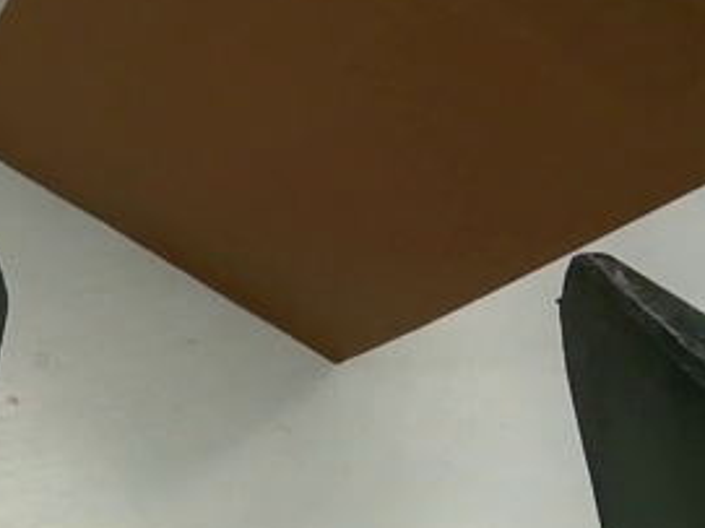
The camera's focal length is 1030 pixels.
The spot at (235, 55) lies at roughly 33.7 centimetres from the camera.
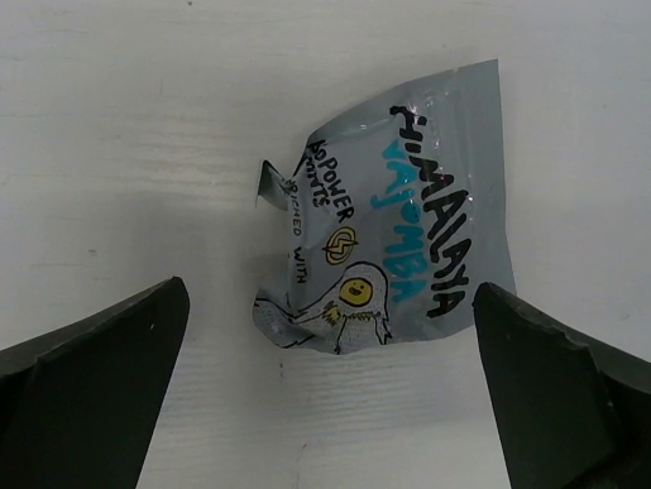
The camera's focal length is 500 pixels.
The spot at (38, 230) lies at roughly 16.2 centimetres from the camera.
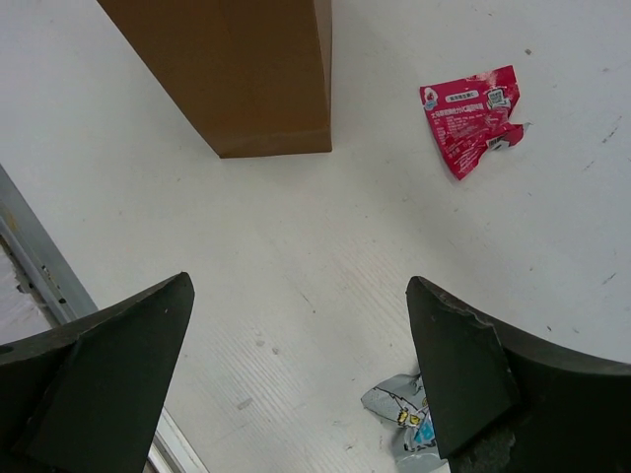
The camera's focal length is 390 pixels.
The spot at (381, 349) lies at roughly 33.3 centimetres from the camera.
